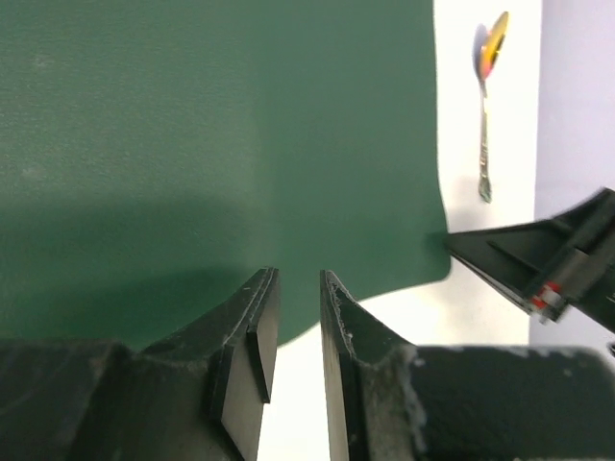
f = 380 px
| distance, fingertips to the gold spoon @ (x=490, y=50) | 14.8 inches |
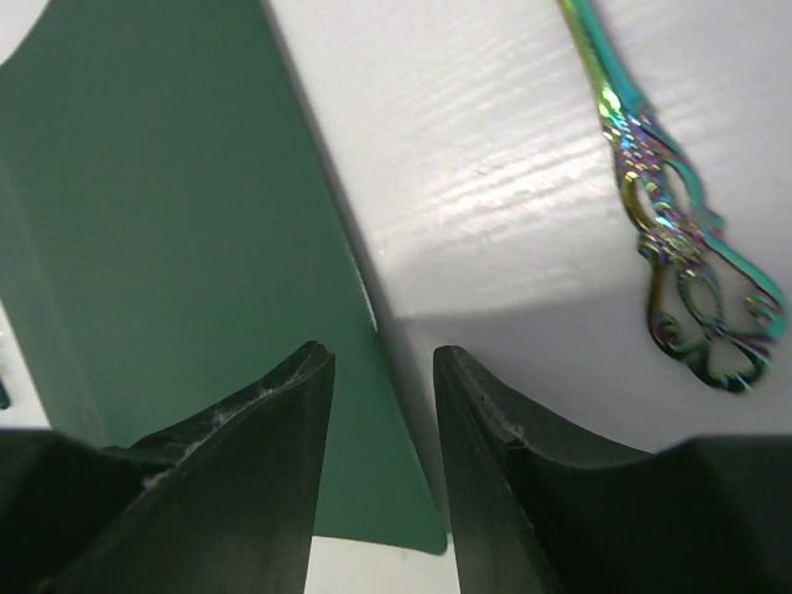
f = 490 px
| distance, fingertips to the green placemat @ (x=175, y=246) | 5.5 inches |
